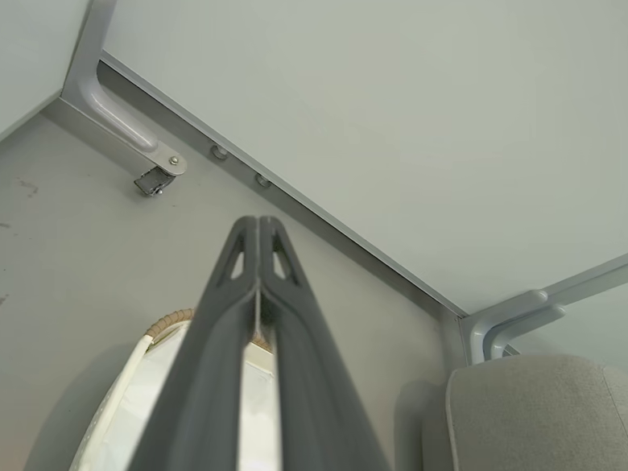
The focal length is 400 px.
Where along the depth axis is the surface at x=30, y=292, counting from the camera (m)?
0.420 metres
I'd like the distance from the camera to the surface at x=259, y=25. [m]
0.531 metres
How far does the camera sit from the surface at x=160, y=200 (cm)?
61.0 centimetres
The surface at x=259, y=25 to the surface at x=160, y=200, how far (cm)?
30.8 centimetres
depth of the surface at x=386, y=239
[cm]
80.6 centimetres
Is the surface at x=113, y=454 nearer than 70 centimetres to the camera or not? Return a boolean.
True
